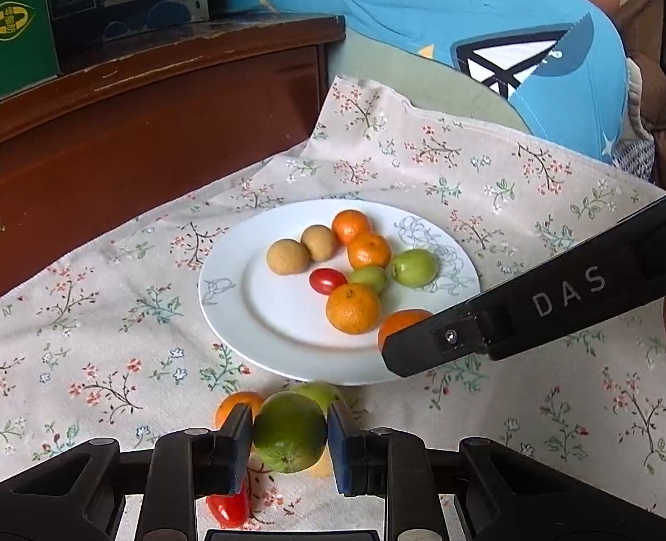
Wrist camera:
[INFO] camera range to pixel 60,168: 12 inches
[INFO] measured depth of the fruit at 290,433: 6 inches
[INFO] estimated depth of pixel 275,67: 17 inches
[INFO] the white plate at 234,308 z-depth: 11 inches
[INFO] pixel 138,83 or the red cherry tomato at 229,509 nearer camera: the red cherry tomato at 229,509
